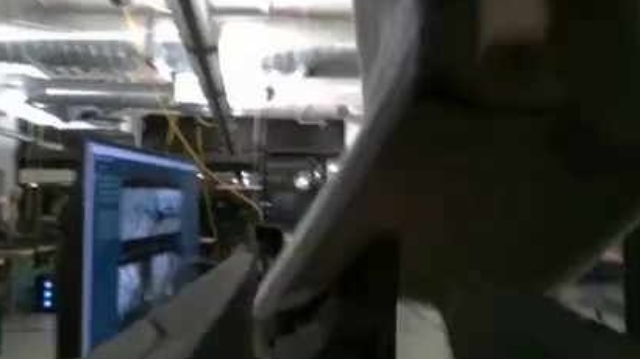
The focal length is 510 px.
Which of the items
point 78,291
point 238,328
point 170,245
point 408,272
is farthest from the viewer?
point 170,245

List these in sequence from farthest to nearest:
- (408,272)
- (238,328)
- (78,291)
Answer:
(78,291)
(408,272)
(238,328)

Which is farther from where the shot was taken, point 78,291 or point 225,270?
point 78,291

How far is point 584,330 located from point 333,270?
0.179m

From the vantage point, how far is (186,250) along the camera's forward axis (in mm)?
1483

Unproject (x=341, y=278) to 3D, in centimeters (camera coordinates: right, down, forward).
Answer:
(1.0, 4.8, 24.6)

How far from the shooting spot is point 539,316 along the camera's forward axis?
0.249 feet

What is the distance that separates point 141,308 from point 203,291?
117.8 centimetres

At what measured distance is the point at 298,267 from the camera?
0.247m

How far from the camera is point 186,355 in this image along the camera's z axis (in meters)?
0.063

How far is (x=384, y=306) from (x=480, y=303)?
0.154m

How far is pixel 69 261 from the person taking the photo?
0.891m

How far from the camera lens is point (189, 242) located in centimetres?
151.5

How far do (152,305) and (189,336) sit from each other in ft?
4.123

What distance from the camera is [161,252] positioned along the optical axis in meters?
1.285

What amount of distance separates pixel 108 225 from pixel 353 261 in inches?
33.80

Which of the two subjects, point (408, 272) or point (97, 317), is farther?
point (97, 317)

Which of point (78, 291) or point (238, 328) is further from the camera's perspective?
point (78, 291)

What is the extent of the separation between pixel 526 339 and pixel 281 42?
4.526 metres

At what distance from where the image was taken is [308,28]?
4444 mm

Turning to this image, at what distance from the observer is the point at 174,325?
71mm

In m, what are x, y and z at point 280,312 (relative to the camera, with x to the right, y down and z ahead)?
(-0.022, 0.072, 0.274)

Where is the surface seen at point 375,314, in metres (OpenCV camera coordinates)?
(0.026, 0.063, 0.239)
